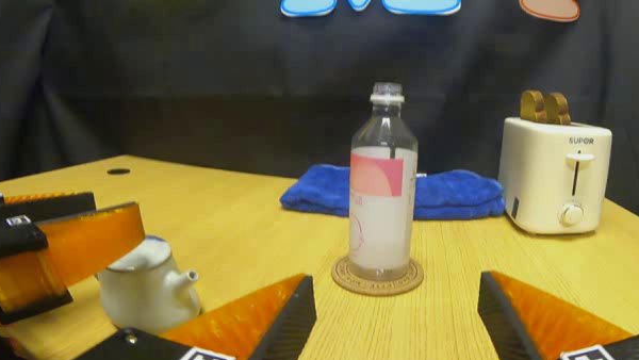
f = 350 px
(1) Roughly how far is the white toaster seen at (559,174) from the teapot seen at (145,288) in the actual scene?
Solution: 43.0 centimeters
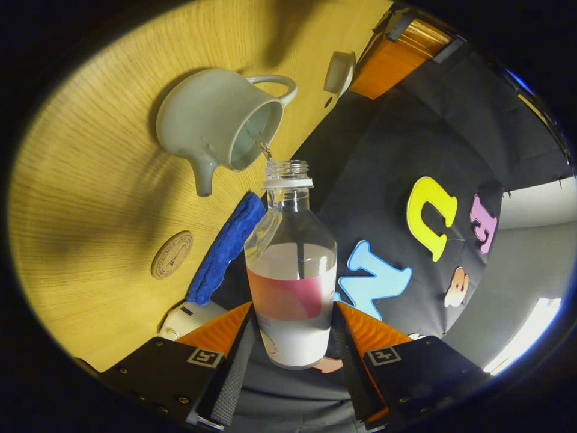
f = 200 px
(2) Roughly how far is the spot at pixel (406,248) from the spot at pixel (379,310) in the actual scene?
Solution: 28.5 centimeters
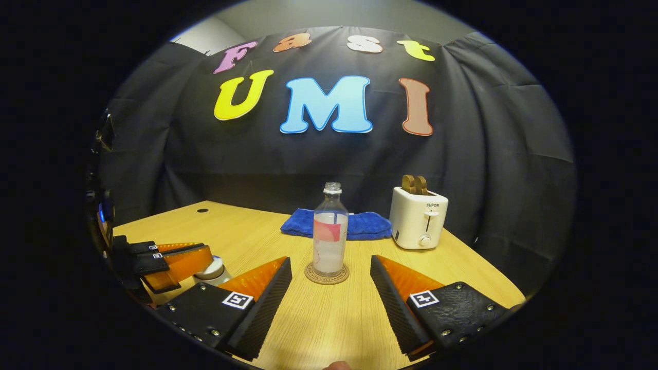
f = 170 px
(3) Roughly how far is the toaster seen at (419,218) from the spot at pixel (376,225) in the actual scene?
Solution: 16.1 centimeters
